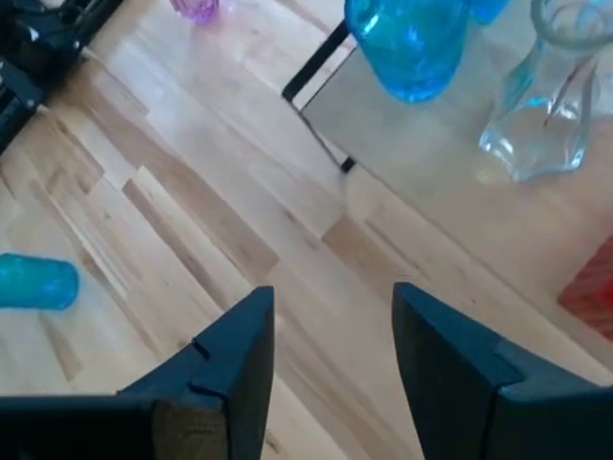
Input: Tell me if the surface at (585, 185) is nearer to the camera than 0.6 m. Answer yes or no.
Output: Yes.
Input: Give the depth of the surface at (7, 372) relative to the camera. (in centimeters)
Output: Around 57.1 cm.
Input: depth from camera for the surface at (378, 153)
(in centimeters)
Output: Around 31.2 cm.
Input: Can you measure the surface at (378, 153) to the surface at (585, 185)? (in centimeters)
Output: Around 12.8 cm.
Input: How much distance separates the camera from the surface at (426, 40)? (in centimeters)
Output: Around 23.9 cm.
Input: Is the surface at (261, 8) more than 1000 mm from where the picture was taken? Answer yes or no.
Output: No.
